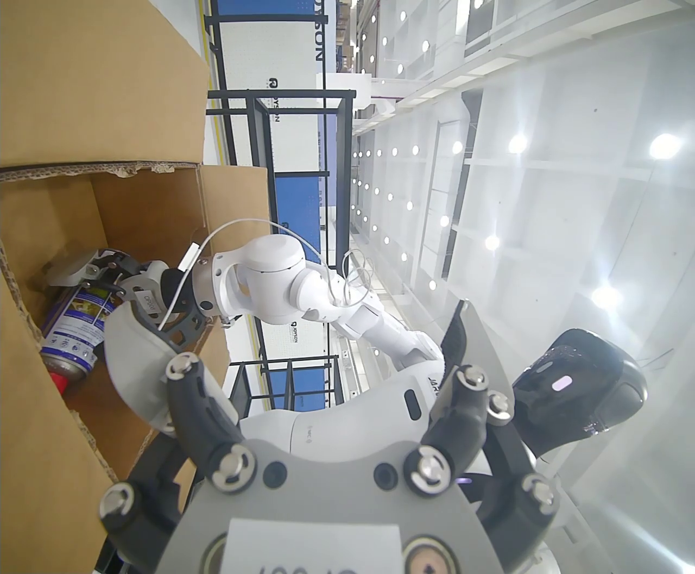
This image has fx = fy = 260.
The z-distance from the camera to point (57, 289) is 28.8 centimetres.
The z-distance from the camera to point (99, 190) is 34.8 centimetres.
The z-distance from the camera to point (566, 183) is 326.4 centimetres.
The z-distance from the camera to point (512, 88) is 371.6 centimetres.
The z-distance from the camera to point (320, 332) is 388.9 centimetres.
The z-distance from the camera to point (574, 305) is 331.4 centimetres.
